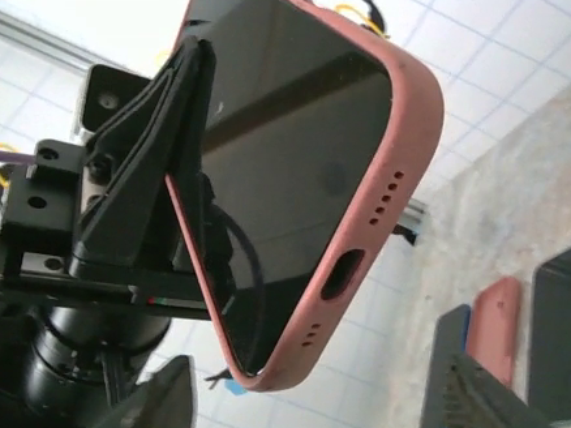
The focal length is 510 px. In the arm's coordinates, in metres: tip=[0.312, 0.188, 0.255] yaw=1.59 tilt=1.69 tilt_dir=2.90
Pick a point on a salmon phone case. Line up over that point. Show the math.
Salmon phone case: at (402, 158)
Spot straight below the gripper: (321, 381)
Offset right in the picture ≈ 0.044 m
Offset up in the picture ≈ -0.007 m, after correcting for the viewing angle (in raw pixels, the point is above the landing spot)
Picture right, in the arm's axes = (cos(yaw), sin(yaw)) = (cos(1.59), sin(1.59)) = (-0.019, 1.000)
Picture up, in the arm's axes = (-sin(yaw), cos(yaw)) = (-1.000, -0.019)
Move = offset right * picture right + offset up * picture up = 0.044 * (-0.019, 1.000) + (-0.007) * (-1.000, -0.019) = (0.006, 0.044) m
Goal = tip + move = (0.312, 0.188) + (0.006, 0.044) = (0.318, 0.232) m
Length of the move = sqrt(0.006^2 + 0.044^2) = 0.044 m
Already lined up (within 0.02 m)? 0.044 >= 0.02, so no
